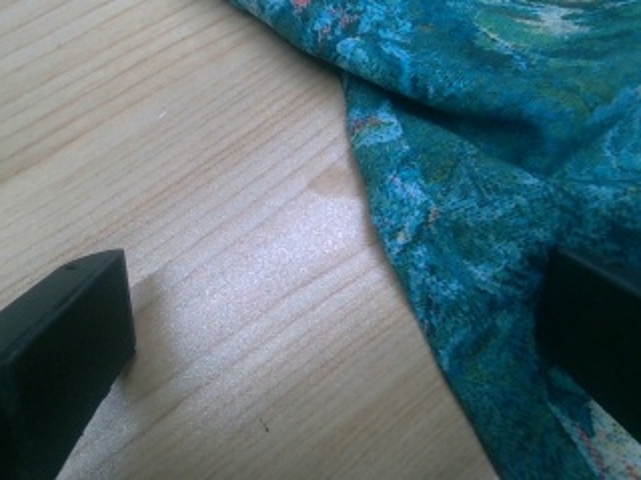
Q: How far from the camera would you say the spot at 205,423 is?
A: 3.6 inches.
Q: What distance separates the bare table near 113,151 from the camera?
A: 4.3 inches.
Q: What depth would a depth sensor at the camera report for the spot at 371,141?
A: 3.9 inches.
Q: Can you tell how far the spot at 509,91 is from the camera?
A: 3.8 inches.
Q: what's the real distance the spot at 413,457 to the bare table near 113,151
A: 4.1 inches.
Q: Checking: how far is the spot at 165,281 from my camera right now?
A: 4.0 inches.
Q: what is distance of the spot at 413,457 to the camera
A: 3.7 inches.
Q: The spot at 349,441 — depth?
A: 3.7 inches.
